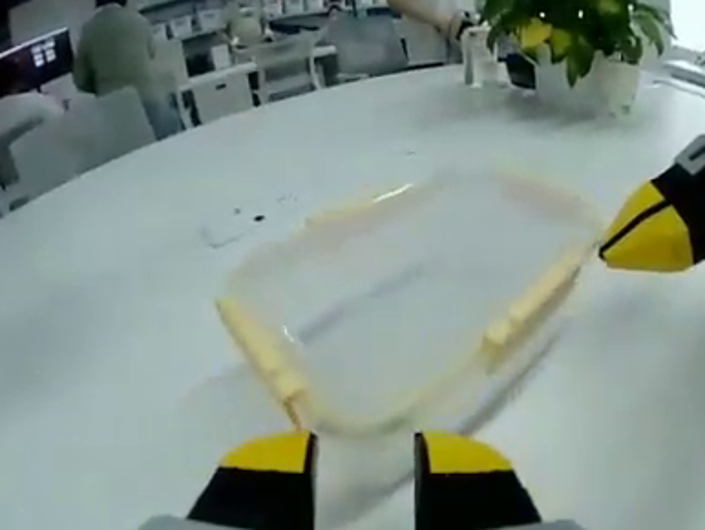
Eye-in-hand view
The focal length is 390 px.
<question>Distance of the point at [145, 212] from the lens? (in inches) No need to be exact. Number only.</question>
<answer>17</answer>
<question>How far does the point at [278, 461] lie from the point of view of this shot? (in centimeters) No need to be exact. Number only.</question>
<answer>9</answer>
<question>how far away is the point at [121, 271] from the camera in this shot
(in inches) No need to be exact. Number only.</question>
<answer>13</answer>
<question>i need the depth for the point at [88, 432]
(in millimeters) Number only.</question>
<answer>181</answer>
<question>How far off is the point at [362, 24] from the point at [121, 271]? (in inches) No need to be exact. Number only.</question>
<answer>88</answer>
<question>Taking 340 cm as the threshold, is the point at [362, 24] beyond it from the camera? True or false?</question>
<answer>false</answer>
